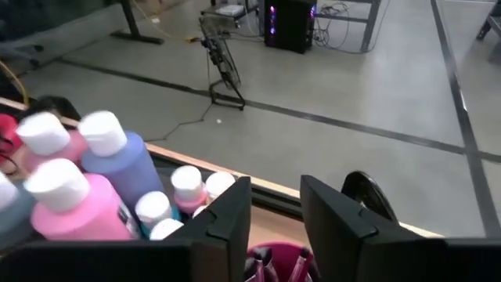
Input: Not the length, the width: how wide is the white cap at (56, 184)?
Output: 3.4cm wide.
